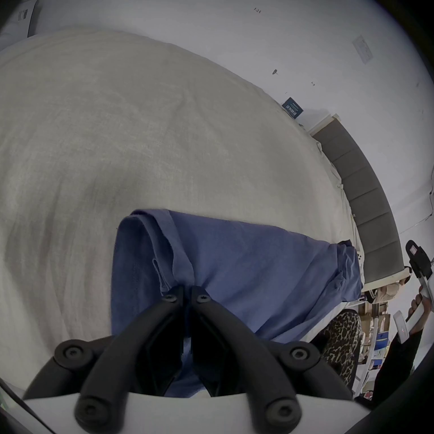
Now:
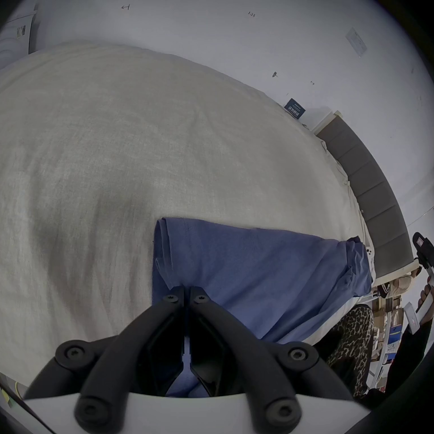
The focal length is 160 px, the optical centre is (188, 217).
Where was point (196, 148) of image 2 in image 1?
[179, 132]
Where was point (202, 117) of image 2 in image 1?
[190, 102]
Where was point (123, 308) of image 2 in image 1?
[77, 304]
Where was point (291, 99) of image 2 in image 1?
[290, 98]
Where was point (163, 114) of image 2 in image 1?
[147, 96]
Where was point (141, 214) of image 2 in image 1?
[105, 198]
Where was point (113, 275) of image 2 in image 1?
[67, 266]
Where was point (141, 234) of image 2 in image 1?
[102, 220]
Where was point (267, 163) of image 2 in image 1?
[257, 155]
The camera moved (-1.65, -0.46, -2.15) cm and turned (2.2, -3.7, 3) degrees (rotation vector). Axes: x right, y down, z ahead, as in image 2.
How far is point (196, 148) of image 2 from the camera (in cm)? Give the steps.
Match in image 1: (179, 132)
Lens distortion: too large to triangulate
Estimated depth ≈ 20.9 cm
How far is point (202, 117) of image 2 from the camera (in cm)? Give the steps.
Match in image 1: (190, 102)
Lens distortion: too large to triangulate
Estimated depth ≈ 25.1 cm
